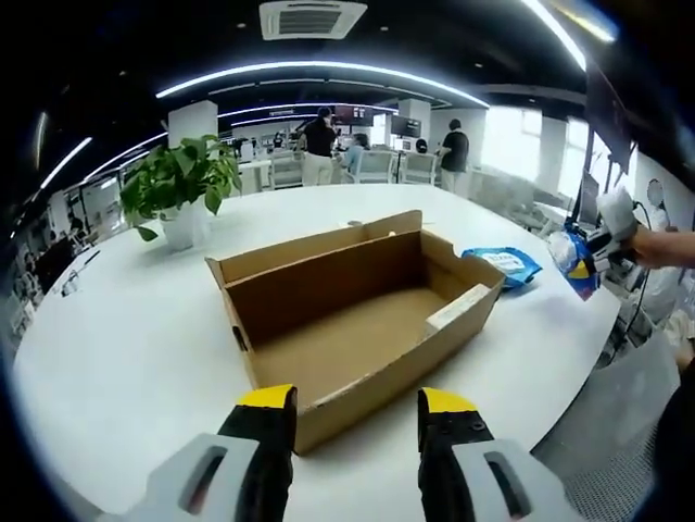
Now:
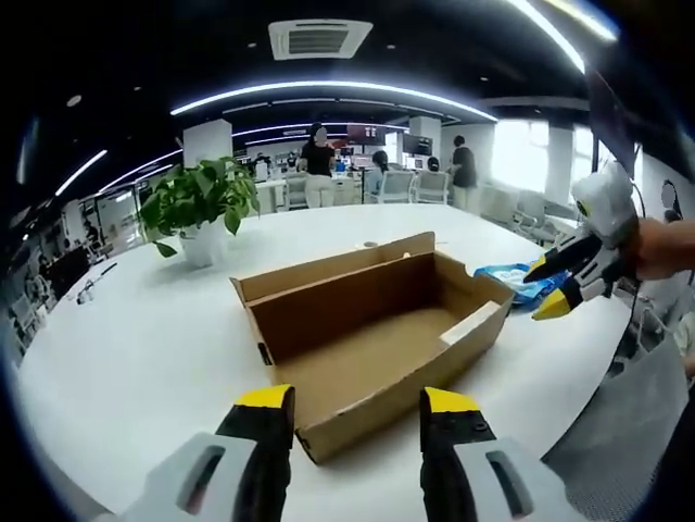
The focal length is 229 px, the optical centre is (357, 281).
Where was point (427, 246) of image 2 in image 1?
[413, 224]
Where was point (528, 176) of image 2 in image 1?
[518, 163]
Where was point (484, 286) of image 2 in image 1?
[473, 268]
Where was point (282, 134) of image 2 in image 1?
[269, 114]
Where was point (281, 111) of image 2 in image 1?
[269, 91]
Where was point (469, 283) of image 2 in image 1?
[457, 264]
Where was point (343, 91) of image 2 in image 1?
[333, 72]
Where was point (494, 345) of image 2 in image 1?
[483, 329]
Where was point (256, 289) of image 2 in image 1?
[235, 270]
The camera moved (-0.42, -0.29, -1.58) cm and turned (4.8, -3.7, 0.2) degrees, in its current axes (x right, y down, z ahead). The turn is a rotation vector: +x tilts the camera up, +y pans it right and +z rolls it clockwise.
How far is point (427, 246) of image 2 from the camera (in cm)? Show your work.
In image 1: (413, 224)
Lens distortion: small
Without the rotation = (413, 224) rotated by (-4.8, 3.7, -0.2) degrees = (428, 243)
Disparity in y = 243 - 246 = -3 px, too small to triangulate
Estimated depth ≈ 37.9 cm
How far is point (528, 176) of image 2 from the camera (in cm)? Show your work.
In image 1: (518, 163)
Lens distortion: too large to triangulate
Estimated depth ≈ 299.1 cm
